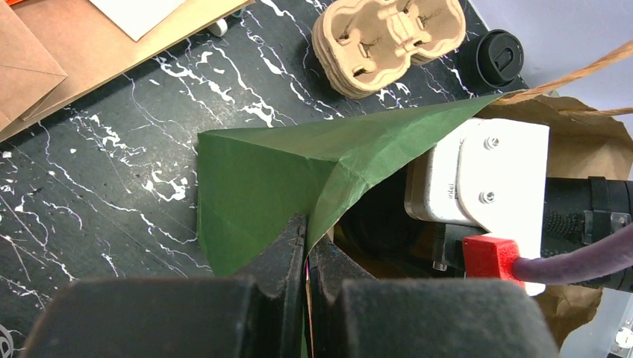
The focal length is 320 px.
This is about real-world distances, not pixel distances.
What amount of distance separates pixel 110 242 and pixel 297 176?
10.43 inches

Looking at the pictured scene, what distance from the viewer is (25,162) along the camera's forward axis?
0.949 ft

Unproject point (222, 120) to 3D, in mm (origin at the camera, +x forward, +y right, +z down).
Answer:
(362, -99, -69)

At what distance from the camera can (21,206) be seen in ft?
0.942

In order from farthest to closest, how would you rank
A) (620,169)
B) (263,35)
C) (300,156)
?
(263,35)
(620,169)
(300,156)

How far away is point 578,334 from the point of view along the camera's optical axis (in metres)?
0.641

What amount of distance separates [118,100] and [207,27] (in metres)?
0.122

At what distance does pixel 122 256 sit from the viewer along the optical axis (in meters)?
0.318

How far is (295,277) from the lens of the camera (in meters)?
0.081

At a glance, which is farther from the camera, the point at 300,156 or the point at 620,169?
the point at 620,169

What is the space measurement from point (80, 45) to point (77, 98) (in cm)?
4.7

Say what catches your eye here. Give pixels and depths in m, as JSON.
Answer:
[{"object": "black marbled table", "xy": [112, 171], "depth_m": 0.317}]

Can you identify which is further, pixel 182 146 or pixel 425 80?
pixel 425 80

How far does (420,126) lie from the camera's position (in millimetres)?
120

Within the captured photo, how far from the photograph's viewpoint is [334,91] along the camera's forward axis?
0.421m

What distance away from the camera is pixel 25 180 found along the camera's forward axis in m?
0.289

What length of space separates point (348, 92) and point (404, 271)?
8.49 inches

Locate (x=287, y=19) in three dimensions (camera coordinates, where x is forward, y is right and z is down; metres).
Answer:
(0.398, -0.028, -0.202)
